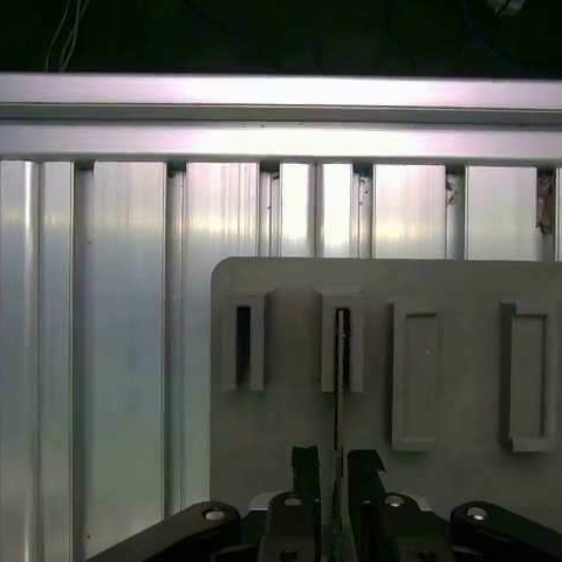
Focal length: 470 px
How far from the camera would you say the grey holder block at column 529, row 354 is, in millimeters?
182 mm
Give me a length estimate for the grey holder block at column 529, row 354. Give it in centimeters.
5.9 cm
